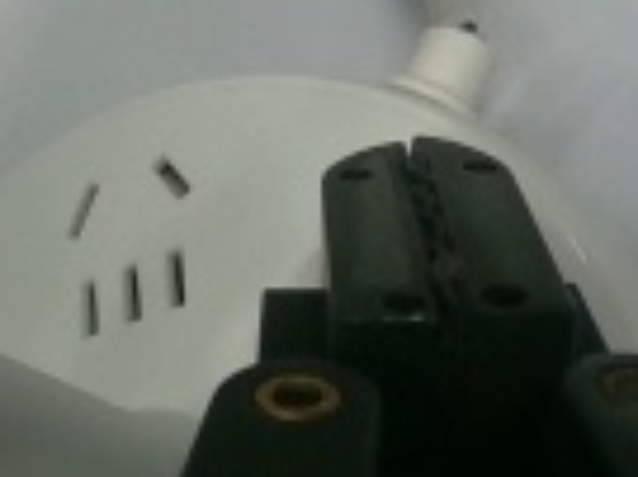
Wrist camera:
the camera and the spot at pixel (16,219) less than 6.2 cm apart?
No
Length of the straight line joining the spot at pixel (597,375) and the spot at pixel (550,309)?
0.6 cm
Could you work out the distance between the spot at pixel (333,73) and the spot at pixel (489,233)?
8.5 cm
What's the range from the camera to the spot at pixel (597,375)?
7.3 cm
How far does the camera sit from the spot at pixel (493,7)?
15.6 cm
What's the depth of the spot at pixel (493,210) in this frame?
8.9 cm
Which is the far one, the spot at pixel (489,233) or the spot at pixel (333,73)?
The spot at pixel (333,73)
